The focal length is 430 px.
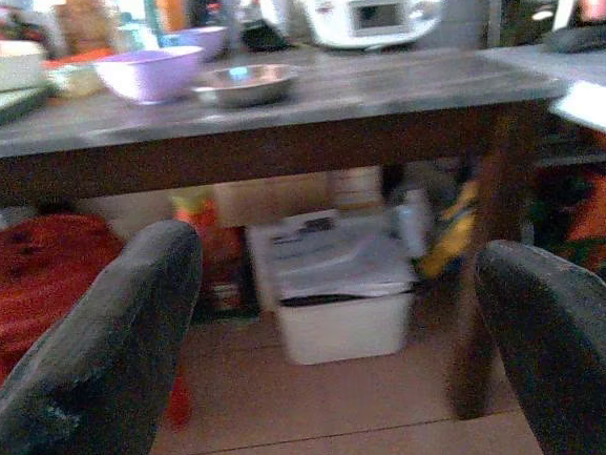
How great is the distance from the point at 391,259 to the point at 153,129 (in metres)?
0.658

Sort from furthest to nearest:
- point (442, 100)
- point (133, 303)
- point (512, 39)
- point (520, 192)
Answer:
point (512, 39)
point (520, 192)
point (442, 100)
point (133, 303)

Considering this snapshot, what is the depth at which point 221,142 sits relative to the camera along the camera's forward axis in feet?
1.781

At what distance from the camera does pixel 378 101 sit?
0.520m

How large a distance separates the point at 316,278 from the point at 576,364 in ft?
2.988

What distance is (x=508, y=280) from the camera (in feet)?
0.291

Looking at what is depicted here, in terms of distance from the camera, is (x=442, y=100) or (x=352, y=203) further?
(x=352, y=203)

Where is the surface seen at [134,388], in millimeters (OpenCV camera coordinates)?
(-26, 25, 67)

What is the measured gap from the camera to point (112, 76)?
1.895 feet

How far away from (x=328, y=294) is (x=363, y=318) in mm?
123

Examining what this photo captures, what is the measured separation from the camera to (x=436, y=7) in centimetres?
84.2

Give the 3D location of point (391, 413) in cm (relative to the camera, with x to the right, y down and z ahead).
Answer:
(19.6, 41.2, 94.6)

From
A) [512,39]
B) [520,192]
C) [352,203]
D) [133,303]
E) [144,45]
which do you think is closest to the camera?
[133,303]

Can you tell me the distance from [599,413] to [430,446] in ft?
3.101

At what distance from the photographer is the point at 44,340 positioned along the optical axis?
0.206 feet

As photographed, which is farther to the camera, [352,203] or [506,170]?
[352,203]

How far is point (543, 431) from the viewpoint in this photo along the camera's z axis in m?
0.075

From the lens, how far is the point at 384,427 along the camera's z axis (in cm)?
92.2

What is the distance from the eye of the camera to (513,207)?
64.0cm

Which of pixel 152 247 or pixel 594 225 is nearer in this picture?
pixel 152 247

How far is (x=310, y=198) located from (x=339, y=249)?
15.8 cm

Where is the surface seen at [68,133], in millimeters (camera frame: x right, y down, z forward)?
(-278, -111, 509)

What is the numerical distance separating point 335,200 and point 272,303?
35.0 centimetres
